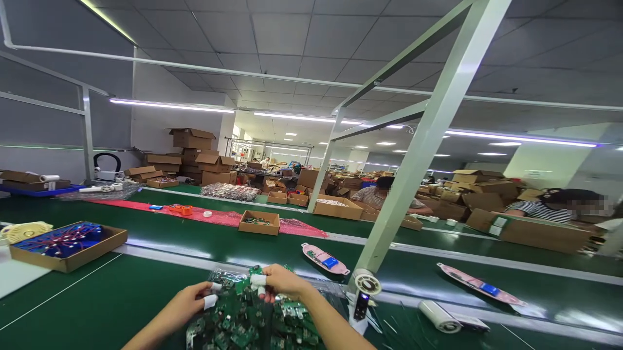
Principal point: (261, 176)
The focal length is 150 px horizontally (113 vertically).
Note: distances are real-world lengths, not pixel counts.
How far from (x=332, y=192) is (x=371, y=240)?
11.972 feet

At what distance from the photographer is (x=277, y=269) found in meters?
0.36

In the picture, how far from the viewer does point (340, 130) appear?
1014 millimetres

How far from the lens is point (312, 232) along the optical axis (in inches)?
35.41

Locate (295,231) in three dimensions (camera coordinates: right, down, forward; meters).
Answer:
(0.196, 0.417, 0.876)

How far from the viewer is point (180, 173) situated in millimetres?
3227

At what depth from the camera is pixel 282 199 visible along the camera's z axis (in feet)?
4.66

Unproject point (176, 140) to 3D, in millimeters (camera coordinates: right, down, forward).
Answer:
(-1712, -957, 3104)

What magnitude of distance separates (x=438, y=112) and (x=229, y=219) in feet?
3.26

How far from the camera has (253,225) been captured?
0.81 metres

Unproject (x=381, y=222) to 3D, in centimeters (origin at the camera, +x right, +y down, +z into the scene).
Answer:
(34.8, 17.6, 44.3)

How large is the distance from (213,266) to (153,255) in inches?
9.54

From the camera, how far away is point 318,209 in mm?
1257

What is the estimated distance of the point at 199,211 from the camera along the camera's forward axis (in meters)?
1.01

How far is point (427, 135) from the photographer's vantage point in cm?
36.7

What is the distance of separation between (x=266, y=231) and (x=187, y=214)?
1.621ft
